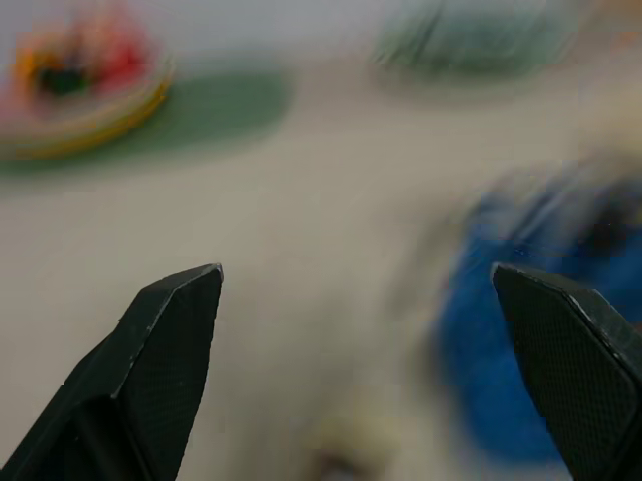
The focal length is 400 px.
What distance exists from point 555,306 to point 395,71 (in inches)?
15.07

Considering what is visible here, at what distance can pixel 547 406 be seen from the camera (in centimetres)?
7.8

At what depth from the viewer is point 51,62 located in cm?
38.7

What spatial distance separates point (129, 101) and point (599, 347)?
0.414 meters

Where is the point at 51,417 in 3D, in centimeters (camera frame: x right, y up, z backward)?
(-3.8, -2.5, -5.5)

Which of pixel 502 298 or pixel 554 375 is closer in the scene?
pixel 554 375

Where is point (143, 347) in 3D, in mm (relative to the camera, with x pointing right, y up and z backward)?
(-28, -17, -62)

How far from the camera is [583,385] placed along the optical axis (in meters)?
0.067

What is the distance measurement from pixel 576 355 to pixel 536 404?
20mm

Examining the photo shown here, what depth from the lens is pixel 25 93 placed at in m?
0.405

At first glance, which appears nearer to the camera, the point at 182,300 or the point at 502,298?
the point at 182,300

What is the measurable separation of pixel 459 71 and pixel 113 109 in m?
0.332

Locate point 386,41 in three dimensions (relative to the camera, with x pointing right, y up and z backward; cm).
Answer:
(7.3, 22.3, -43.7)

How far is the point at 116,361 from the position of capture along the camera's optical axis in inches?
2.36

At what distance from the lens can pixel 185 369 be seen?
0.247 ft

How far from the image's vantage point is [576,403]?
69 millimetres

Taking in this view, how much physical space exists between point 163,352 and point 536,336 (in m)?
0.074

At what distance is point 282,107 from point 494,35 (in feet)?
0.688

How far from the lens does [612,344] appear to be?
6.2 cm

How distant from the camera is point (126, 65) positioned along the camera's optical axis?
1.344 ft
